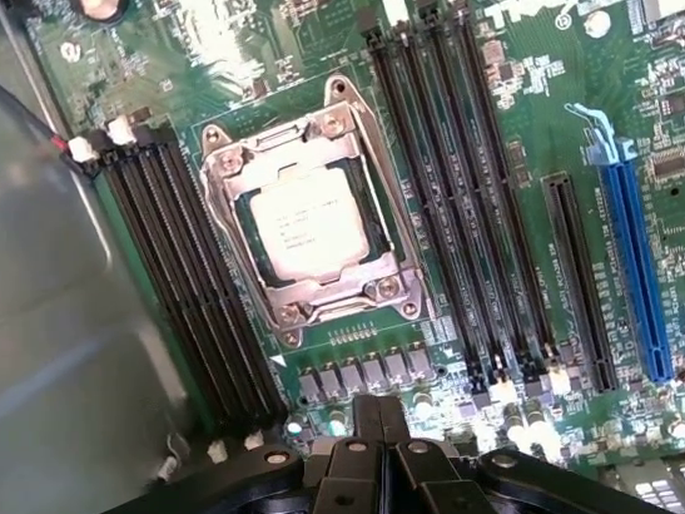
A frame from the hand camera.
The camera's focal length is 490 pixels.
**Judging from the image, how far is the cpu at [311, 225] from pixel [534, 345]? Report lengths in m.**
0.105 metres

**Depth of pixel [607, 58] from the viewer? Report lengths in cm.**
17.7 centimetres

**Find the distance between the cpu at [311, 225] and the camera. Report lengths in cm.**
20.3 centimetres

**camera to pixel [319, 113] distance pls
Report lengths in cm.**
19.4 centimetres

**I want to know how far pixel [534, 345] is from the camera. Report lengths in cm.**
20.4 centimetres

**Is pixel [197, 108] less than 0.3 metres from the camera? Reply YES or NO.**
YES

